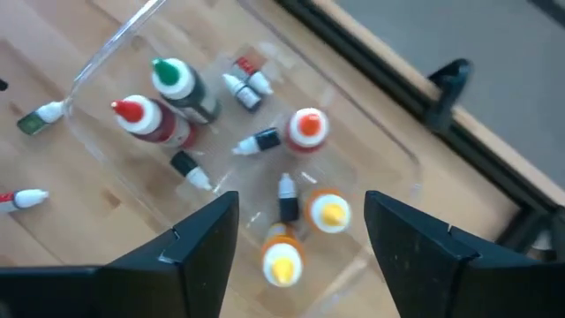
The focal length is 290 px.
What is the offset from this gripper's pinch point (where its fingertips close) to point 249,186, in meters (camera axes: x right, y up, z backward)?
(-0.044, -0.012, -0.194)

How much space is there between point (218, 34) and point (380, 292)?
32.6 centimetres

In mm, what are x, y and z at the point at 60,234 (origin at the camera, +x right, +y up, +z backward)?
(-230, -80, -298)

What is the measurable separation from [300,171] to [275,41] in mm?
145

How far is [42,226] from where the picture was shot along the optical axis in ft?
0.979

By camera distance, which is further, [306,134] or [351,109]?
[351,109]

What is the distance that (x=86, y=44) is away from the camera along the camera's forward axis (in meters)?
0.315

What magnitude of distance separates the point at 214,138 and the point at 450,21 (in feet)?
4.096

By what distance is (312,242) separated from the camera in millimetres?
300

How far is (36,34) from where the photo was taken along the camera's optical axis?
316 millimetres

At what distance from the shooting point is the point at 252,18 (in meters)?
0.318

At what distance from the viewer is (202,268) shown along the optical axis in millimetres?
68

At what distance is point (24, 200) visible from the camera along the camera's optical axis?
0.937 ft

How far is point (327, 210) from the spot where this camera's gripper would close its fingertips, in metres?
0.093

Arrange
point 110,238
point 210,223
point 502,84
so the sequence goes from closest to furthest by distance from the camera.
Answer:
point 210,223 → point 110,238 → point 502,84

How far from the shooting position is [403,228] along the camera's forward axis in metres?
0.080

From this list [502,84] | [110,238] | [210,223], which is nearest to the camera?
[210,223]

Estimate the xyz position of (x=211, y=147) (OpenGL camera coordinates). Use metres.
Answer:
(-0.074, 0.012, -0.306)

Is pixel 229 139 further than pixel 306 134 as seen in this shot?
Yes

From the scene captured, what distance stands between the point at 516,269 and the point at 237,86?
27.4 centimetres

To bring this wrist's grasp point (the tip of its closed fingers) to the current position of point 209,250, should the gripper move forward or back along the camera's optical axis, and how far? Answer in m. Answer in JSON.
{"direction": "back", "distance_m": 0.037}

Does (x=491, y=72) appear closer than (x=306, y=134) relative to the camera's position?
No

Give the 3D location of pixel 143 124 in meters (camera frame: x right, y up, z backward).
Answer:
(-0.101, 0.024, -0.211)

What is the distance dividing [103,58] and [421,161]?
364 mm

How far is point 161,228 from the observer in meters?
0.299

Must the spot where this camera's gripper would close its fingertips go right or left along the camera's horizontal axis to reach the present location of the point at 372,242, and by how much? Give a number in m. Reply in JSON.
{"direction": "right", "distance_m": 0.022}

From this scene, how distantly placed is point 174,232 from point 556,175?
1.486 meters
